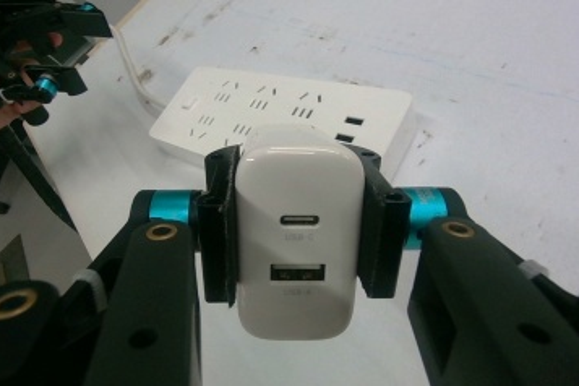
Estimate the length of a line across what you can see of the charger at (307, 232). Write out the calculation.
Actual size ≈ 3.2 cm
Endpoints: (239, 232), (359, 232)
Size in pixels = 359 - 239 = 120 px
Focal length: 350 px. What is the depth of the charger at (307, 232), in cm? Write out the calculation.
Distance from the camera = focal length × actual size / size in pixels = 350 × 3.2 / 120 = 9.3 cm
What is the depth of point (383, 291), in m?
0.091
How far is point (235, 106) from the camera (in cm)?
28.8
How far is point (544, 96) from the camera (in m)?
0.211
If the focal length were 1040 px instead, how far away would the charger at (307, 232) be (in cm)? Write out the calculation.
Distance from the camera = focal length × actual size / size in pixels = 1040 × 3.2 / 120 = 27.7 cm
